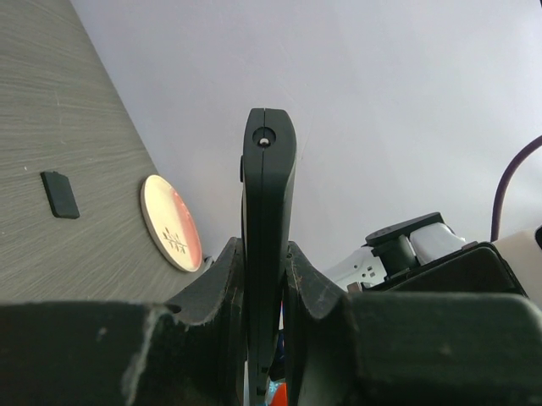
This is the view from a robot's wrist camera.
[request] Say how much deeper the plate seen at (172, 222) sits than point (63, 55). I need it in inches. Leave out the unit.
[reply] 5.0
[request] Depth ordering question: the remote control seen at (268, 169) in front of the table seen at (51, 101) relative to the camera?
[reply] Yes.
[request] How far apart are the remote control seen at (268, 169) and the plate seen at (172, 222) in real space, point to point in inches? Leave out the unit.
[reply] 24.7
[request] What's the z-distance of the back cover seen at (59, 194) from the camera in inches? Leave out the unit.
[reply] 15.3
